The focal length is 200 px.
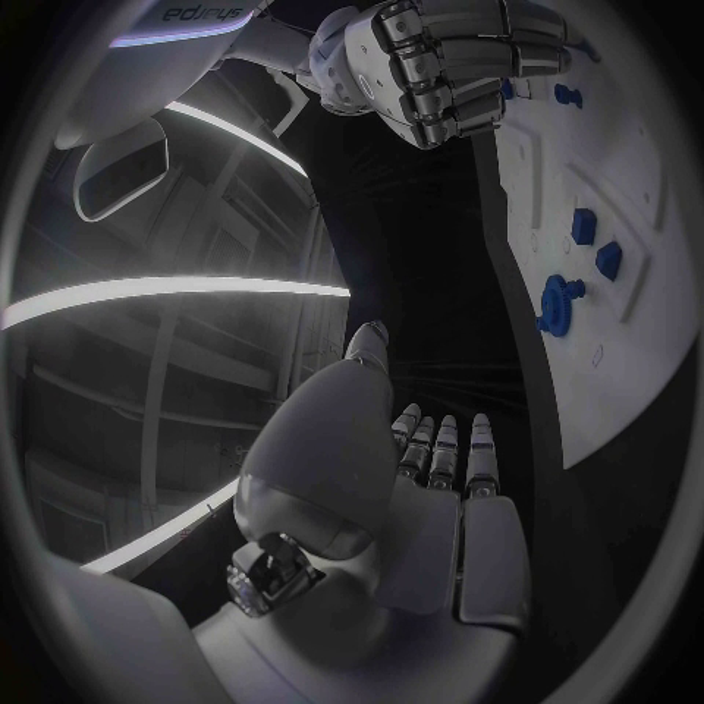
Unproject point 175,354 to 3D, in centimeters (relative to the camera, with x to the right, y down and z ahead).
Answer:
(-157.2, 0.9, 133.2)

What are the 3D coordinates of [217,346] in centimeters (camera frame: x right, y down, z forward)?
(-152.1, -5.4, 191.8)

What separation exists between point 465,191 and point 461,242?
234 mm

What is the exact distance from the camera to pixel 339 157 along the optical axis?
3.563 ft

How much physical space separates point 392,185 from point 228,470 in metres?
3.042

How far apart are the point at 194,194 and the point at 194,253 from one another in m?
0.710

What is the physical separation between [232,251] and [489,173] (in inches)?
102.13

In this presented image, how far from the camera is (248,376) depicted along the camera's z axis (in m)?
1.960

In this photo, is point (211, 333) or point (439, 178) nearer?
point (439, 178)

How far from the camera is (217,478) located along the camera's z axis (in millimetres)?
2063

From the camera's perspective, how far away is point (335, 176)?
47.92 inches

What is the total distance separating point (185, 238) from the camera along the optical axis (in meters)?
1.530

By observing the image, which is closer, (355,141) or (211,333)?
(355,141)

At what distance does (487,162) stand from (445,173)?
750mm

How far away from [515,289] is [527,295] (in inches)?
2.86

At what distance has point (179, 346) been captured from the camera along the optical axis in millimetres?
1364

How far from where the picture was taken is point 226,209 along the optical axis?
6.326 ft

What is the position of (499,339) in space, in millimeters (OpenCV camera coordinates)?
(793, -59, 928)

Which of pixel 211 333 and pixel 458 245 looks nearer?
pixel 458 245

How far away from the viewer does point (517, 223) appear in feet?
0.764

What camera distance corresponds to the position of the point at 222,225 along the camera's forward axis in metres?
1.925
